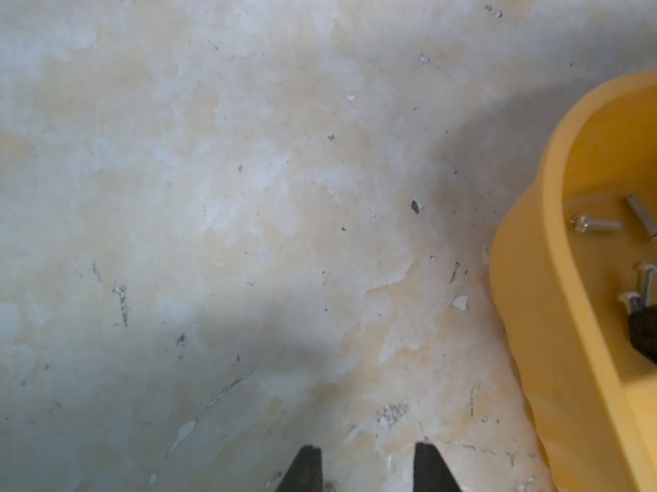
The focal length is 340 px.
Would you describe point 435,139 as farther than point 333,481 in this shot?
Yes

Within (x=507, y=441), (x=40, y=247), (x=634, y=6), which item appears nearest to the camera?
(x=507, y=441)

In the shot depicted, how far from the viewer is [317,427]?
0.13 m

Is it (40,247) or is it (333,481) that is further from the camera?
(40,247)

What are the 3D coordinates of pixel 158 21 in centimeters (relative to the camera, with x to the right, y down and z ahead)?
(-8.3, -10.6, 19.5)

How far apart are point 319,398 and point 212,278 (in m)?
0.07

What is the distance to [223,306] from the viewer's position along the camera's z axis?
0.15 m

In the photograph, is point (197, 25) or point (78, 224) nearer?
point (78, 224)

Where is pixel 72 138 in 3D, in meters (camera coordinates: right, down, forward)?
(-0.112, -0.044, 0.176)

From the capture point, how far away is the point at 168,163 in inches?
6.69

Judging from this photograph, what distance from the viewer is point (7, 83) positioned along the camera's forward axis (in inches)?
7.35

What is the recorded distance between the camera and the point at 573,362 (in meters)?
0.08

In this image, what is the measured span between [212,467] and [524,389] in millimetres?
122

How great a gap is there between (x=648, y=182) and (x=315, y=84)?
17.2 centimetres

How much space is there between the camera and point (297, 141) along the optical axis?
17.0 cm

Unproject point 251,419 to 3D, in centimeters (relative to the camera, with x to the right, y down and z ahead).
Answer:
(-2.8, 6.3, 13.5)

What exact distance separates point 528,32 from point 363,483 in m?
0.23

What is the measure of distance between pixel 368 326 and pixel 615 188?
136mm

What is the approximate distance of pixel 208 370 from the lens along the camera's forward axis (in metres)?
0.14

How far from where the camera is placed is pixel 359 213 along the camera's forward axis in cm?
15.7

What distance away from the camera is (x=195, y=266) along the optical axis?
155 millimetres

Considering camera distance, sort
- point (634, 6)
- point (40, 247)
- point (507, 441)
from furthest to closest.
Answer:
point (634, 6) → point (40, 247) → point (507, 441)

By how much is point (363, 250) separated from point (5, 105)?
0.17 m
